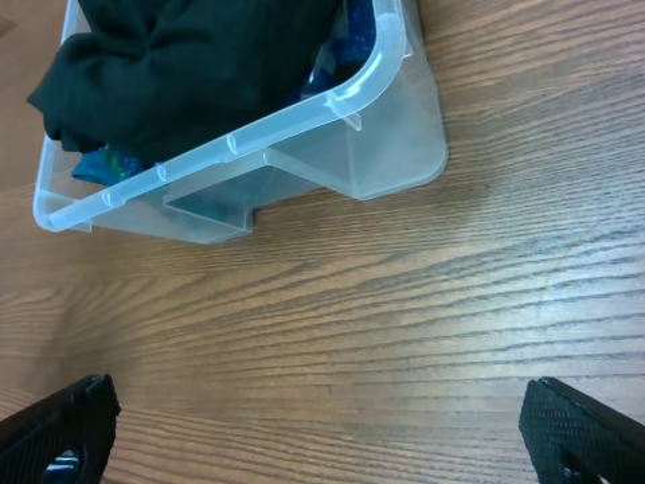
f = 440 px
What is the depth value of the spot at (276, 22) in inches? 8.8 inches
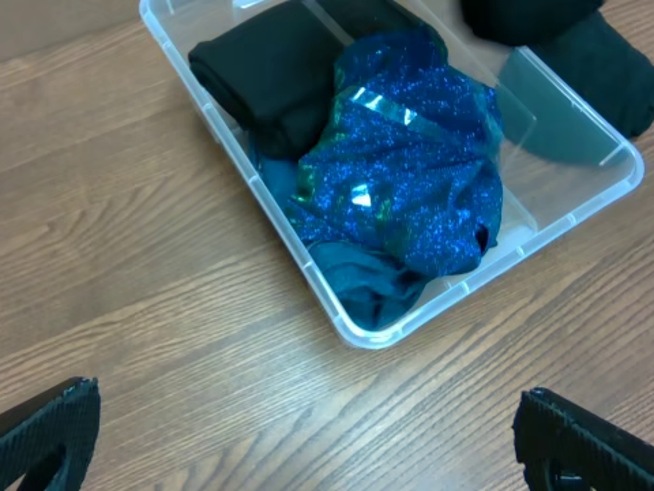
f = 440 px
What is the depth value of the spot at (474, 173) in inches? 13.5 inches
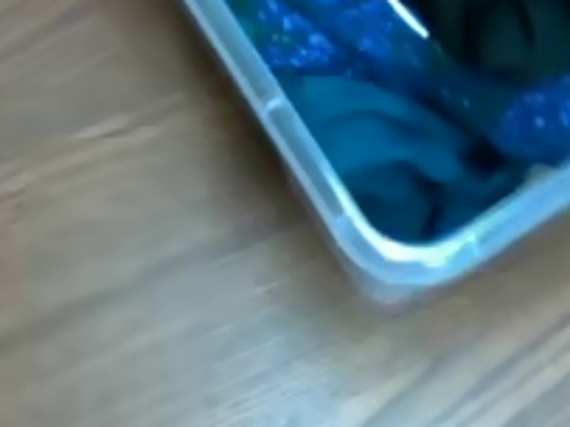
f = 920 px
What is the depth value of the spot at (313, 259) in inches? 16.1 inches
